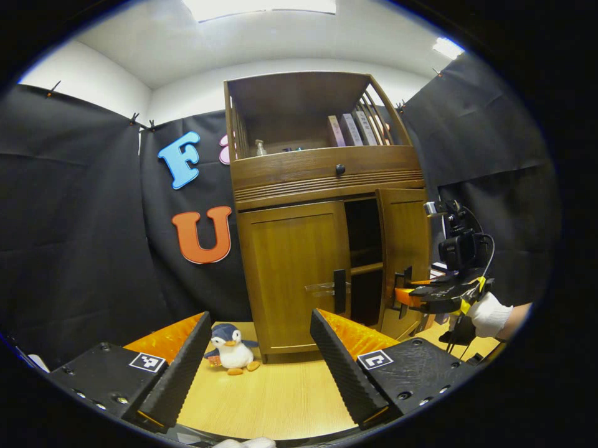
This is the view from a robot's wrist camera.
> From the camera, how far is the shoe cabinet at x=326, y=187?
46.5 centimeters
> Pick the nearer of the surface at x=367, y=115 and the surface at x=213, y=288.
the surface at x=367, y=115
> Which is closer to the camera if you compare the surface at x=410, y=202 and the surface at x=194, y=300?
the surface at x=410, y=202
